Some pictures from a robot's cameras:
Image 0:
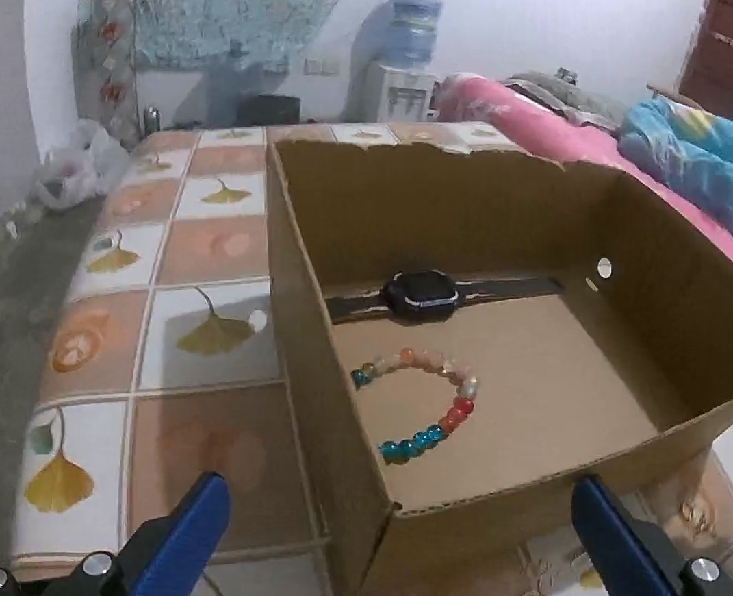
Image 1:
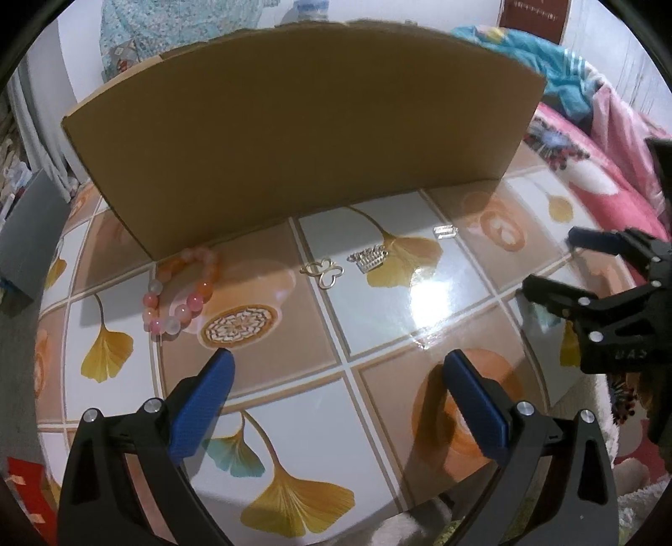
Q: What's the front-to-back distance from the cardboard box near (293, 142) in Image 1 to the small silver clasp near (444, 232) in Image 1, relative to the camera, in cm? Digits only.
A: 4.5
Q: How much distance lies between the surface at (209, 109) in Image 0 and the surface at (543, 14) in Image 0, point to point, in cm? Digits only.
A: 182.0
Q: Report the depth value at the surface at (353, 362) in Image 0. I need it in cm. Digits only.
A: 25.6
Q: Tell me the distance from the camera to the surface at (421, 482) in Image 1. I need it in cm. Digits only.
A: 8.7
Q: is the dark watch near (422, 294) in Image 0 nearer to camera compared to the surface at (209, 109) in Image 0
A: Yes.
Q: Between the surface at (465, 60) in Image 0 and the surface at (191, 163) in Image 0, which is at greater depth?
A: surface at (465, 60) in Image 0
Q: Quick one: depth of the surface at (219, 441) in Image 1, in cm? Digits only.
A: 9.5
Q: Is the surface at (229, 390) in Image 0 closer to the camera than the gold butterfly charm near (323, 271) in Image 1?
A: No.
